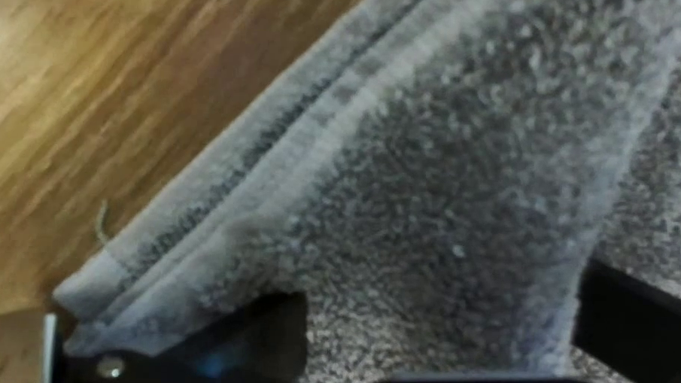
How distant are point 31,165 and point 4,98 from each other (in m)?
0.01

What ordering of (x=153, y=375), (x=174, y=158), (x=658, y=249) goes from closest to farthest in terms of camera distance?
(x=153, y=375)
(x=174, y=158)
(x=658, y=249)

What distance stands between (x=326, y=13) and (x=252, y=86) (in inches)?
0.90

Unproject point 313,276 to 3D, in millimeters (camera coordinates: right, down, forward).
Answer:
(-7, 21, 135)

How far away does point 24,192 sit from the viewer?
0.382 feet

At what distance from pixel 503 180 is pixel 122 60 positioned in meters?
0.09

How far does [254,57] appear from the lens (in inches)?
4.73

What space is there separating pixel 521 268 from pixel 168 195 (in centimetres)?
8.9

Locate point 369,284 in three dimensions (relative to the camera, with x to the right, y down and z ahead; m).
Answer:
(0.007, 0.024, 0.140)

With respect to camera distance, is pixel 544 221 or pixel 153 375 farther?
pixel 544 221

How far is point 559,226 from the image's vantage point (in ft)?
0.46

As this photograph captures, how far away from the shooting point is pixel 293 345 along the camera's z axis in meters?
0.13

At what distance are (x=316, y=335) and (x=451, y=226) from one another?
0.04 m

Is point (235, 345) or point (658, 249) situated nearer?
point (235, 345)

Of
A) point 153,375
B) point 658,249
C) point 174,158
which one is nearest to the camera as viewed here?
point 153,375

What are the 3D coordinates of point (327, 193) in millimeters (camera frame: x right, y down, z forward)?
(-3, 1, 128)

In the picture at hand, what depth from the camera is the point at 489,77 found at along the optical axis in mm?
123

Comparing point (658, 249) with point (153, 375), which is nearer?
point (153, 375)

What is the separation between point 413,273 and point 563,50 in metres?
0.06

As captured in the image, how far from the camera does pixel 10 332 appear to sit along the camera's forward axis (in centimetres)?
9.9

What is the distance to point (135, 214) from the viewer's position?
0.12 meters

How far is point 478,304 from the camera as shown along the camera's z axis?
0.478 ft

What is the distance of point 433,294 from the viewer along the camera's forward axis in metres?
0.14
